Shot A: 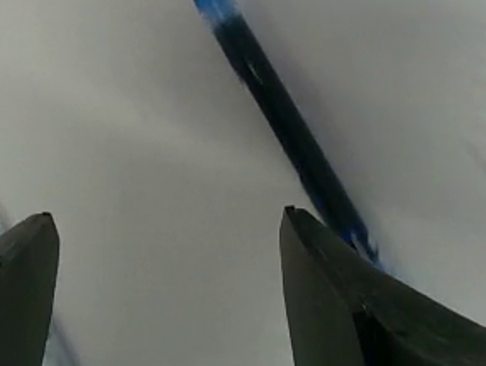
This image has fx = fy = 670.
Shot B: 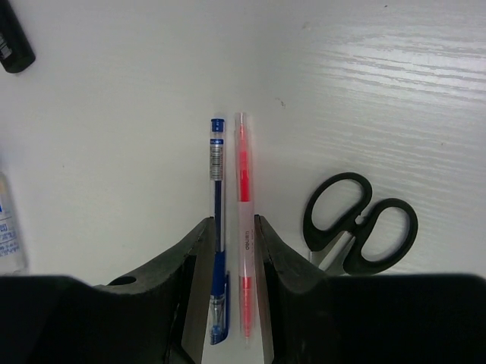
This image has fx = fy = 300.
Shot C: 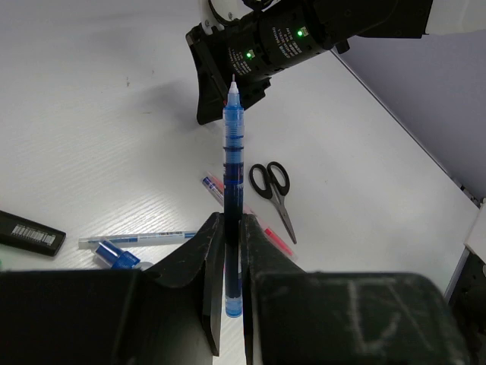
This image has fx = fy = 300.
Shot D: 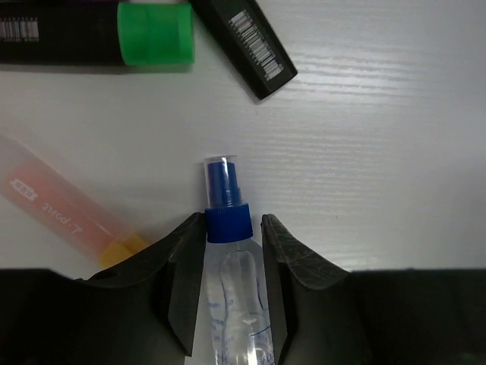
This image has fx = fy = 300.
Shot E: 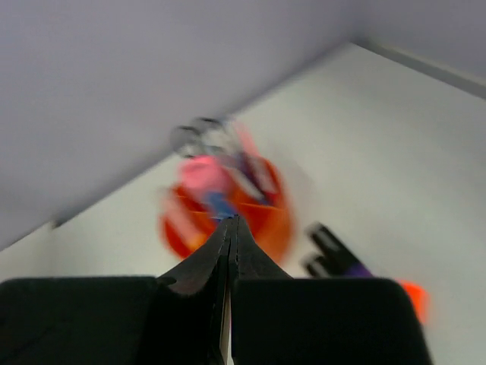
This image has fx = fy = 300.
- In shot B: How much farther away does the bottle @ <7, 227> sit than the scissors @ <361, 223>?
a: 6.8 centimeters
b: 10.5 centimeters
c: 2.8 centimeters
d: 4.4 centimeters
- a: 6.8 centimeters
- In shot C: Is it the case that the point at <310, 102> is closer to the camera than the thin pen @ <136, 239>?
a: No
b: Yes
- a: No
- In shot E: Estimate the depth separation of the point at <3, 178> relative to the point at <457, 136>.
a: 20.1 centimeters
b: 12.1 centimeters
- b: 12.1 centimeters
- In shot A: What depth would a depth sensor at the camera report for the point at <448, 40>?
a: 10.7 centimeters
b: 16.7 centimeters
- b: 16.7 centimeters
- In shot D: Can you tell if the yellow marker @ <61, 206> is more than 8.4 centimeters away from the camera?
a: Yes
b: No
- a: Yes
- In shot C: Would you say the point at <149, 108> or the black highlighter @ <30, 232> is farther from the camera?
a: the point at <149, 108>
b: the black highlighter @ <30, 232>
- a: the point at <149, 108>
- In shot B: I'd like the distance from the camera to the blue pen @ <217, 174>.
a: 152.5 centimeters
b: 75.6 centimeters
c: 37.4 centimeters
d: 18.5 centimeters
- d: 18.5 centimeters
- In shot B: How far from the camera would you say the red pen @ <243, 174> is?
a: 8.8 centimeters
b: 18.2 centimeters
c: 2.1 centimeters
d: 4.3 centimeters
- b: 18.2 centimeters
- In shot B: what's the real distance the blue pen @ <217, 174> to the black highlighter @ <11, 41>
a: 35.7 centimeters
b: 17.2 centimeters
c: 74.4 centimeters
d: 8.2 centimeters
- b: 17.2 centimeters
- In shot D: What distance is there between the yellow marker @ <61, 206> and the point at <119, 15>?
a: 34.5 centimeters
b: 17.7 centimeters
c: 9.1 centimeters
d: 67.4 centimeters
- c: 9.1 centimeters
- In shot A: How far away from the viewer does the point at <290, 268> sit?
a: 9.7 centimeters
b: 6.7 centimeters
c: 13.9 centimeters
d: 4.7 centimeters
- c: 13.9 centimeters
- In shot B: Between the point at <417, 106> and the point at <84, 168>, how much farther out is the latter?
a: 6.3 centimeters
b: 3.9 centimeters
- a: 6.3 centimeters
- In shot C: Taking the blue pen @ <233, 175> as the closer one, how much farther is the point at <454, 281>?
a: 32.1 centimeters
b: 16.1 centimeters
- a: 32.1 centimeters
